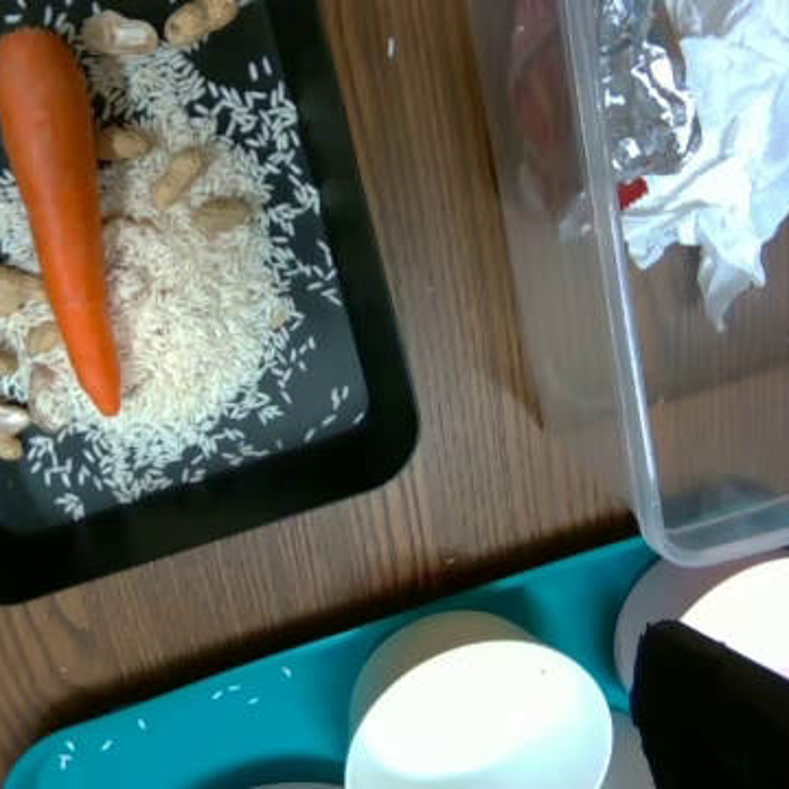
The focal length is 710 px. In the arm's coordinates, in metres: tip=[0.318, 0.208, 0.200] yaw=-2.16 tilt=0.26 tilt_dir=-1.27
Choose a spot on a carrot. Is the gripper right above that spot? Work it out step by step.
Carrot: at (40, 84)
Going straight down, the gripper lands at: (215, 355)
Error right in the picture ≈ -0.056 m
Error up in the picture ≈ 0.095 m
Picture right, in the arm's axes = (cos(yaw), sin(yaw)) = (cos(-2.16), sin(-2.16)) = (-0.556, -0.831)
Picture up, in the arm's axes = (-sin(yaw), cos(yaw)) = (0.831, -0.556)
Move = error right × picture right + error up × picture up = -0.056 × (-0.556, -0.831) + 0.095 × (0.831, -0.556) = (0.110, -0.006) m
Goal = tip + move = (0.318, 0.208) + (0.110, -0.006) = (0.428, 0.202) m
Distance to move = √(0.110² + (-0.006)²) = 0.110 m
Lined up (within 0.02 m)? 0.110 ≥ 0.02, so no
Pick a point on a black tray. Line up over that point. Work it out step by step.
Black tray: at (12, 555)
Going straight down, the gripper lands at: (215, 355)
Error right in the picture ≈ -0.084 m
Error up in the picture ≈ -0.081 m
Picture right, in the arm's axes = (cos(yaw), sin(yaw)) = (cos(-2.16), sin(-2.16)) = (-0.556, -0.831)
Picture up, in the arm's axes = (-sin(yaw), cos(yaw)) = (0.831, -0.556)
Move = error right × picture right + error up × picture up = -0.084 × (-0.556, -0.831) + (-0.081) × (0.831, -0.556) = (-0.021, 0.115) m
Goal = tip + move = (0.318, 0.208) + (-0.021, 0.115) = (0.297, 0.323) m
Distance to move = √((-0.021)² + 0.115²) = 0.117 m
Lined up already (within 0.02 m)? 0.117 ≥ 0.02, so no
